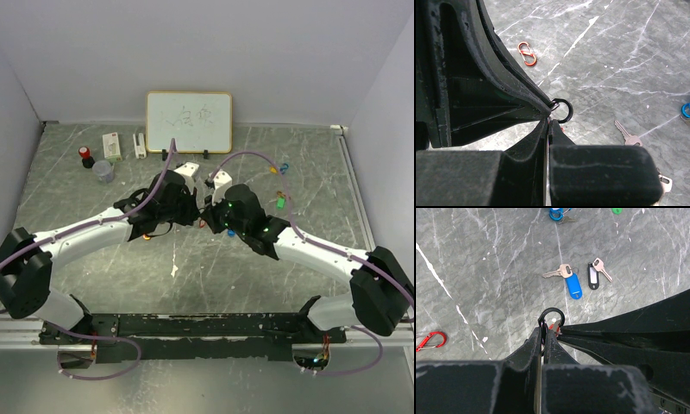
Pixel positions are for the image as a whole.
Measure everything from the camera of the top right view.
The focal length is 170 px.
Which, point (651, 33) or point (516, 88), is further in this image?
point (651, 33)

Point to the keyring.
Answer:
[563, 109]

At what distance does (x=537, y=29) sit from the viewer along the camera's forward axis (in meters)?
0.320

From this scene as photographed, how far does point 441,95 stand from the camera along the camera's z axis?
84 millimetres

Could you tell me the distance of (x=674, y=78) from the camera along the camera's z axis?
10.51 inches

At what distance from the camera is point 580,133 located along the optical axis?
27.1 cm

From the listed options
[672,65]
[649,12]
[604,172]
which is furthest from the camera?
[649,12]

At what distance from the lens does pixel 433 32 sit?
63mm

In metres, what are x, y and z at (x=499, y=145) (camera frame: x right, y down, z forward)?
(-0.097, 0.075, 0.286)

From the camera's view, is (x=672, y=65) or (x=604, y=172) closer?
(x=604, y=172)

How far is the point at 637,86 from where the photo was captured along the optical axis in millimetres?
273

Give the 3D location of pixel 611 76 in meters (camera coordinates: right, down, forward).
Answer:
(0.093, -0.042, 0.282)

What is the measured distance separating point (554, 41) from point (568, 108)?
12.7 centimetres

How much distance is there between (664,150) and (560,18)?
0.935ft

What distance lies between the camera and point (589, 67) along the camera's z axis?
0.953ft

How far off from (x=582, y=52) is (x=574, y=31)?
0.147ft

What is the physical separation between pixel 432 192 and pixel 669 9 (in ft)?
1.260

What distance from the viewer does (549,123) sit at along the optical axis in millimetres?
143
